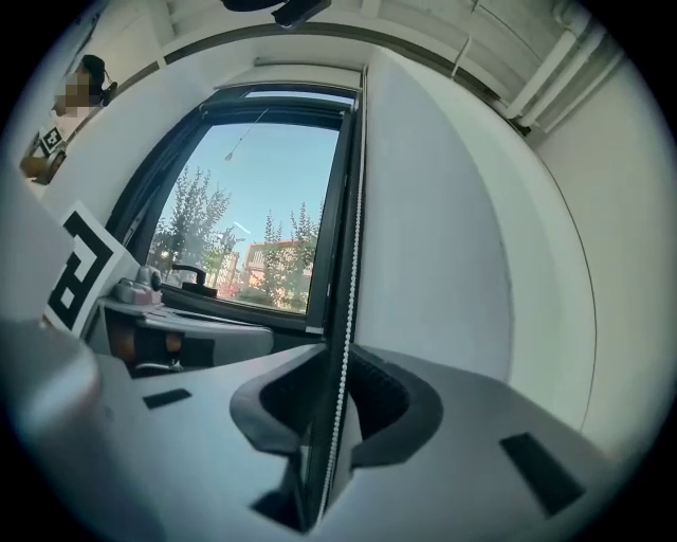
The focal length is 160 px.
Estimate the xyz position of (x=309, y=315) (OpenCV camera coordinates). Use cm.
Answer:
(-5.3, 8.5, 27.6)

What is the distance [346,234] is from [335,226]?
2.01 inches

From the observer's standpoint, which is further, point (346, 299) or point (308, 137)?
point (308, 137)

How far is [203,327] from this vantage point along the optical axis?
0.263 ft

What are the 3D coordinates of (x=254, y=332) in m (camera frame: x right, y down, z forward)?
(-0.067, 0.051, 0.113)

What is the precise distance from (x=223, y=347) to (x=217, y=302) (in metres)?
0.237

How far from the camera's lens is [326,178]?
45.6 cm

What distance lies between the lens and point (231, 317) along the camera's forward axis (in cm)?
25.4

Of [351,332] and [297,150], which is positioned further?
[297,150]

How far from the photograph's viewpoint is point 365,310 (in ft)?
0.749

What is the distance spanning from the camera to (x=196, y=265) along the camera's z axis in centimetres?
35.7

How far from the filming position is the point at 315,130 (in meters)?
0.497

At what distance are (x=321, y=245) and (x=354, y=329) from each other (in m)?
0.174

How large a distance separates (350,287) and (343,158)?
36.4cm

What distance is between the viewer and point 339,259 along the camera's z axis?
0.314m

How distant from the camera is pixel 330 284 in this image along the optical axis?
306 mm

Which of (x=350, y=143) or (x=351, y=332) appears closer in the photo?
(x=351, y=332)
